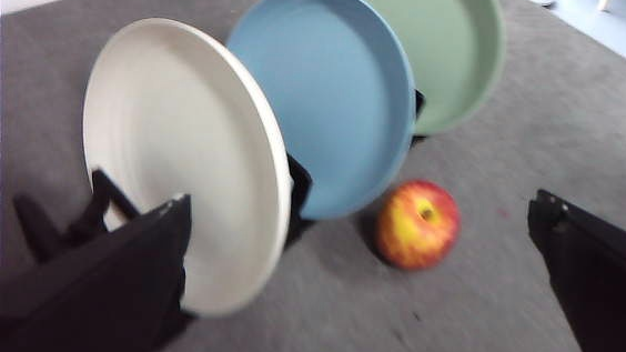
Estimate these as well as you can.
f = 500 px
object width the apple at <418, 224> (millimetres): 68
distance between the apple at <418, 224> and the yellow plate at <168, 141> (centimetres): 21.4
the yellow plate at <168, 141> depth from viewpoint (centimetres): 38.3
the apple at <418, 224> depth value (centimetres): 42.9
